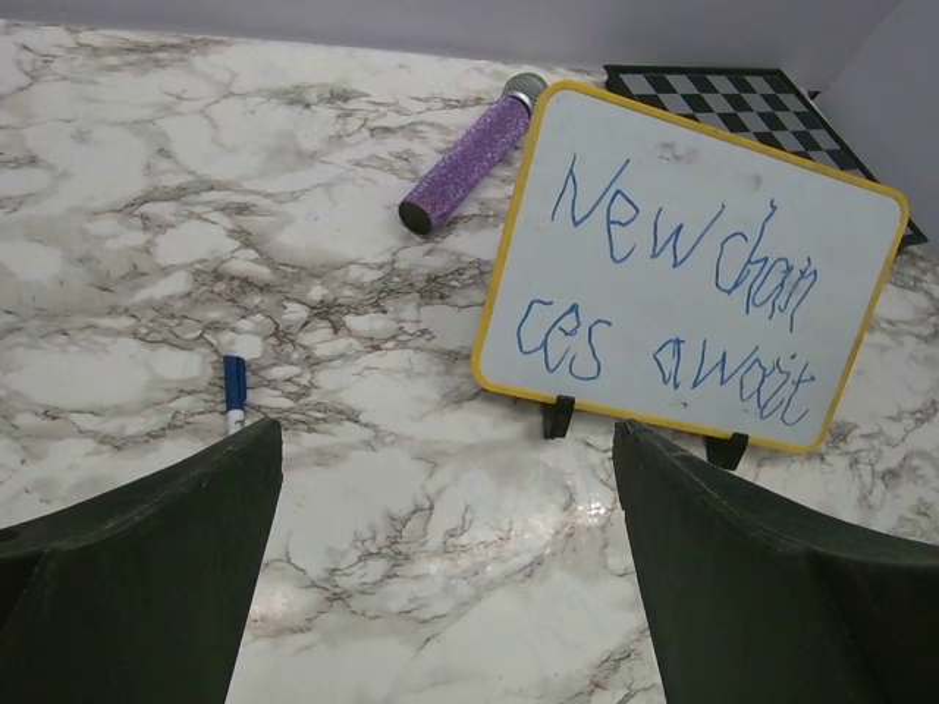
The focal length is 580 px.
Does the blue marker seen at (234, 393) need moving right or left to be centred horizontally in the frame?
Right.
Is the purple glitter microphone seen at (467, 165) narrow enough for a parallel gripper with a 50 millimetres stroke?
Yes.
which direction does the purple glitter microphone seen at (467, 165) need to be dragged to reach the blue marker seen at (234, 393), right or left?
Left.
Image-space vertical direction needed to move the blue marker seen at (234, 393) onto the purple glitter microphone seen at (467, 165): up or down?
Up.
